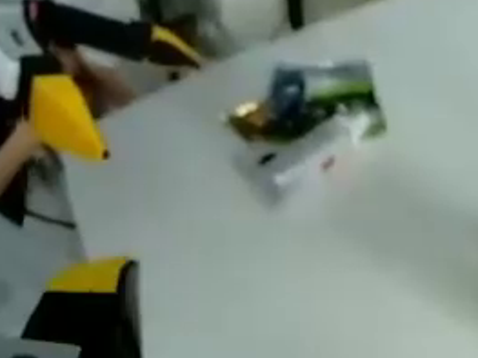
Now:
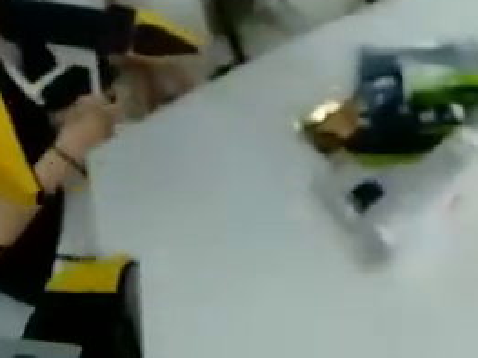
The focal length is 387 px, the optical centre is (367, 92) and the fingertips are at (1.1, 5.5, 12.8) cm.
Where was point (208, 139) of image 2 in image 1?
[159, 128]
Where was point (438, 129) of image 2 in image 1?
[324, 119]
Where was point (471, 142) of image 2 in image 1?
[344, 126]
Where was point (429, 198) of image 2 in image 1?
[308, 157]
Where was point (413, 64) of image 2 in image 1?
[314, 77]
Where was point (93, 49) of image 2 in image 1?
[116, 54]
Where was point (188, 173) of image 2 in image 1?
[144, 151]
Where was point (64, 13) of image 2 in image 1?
[95, 21]
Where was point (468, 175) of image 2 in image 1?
[338, 147]
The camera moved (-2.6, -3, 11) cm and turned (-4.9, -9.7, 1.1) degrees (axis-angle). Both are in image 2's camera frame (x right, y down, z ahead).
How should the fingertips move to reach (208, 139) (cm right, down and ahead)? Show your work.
In image 1: (159, 128)
Lens distortion: too large to triangulate
Depth ≈ 30.9 cm
Right of the camera ≈ -13.6 cm
Down from the camera ≈ 4.0 cm
From the fingertips = (right, down, depth) − fingertips = (-13.6, 4.0, 30.9) − (1.1, 5.5, 12.8) = (-14.7, -1.5, 18.1) cm
Between the fingers? no
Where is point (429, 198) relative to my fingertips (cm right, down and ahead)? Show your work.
In image 1: (308, 157)
Lens distortion: small
Without the rotation = (308, 157) rotated by (4.9, 9.7, -1.1) degrees = (375, 123)
Shift in y = 123 − 198 = -75 px
Pixels from centre = 123 − 92 = 31 px
Depth = (focal length × move down − pixels from centre × move ahead) / shift = (387 × (-3) − 31 × 11) / (-75) = (-1161 − 341) / (-75) = -1502 / (-75) = 20.0 cm
Right of the camera ≈ 3.4 cm
Down from the camera ≈ 5.7 cm
From the fingertips = (right, down, depth) − fingertips = (3.4, 5.7, 20.0) − (1.1, 5.5, 12.8) = (2.3, 0.2, 7.2) cm
Between the fingers? no
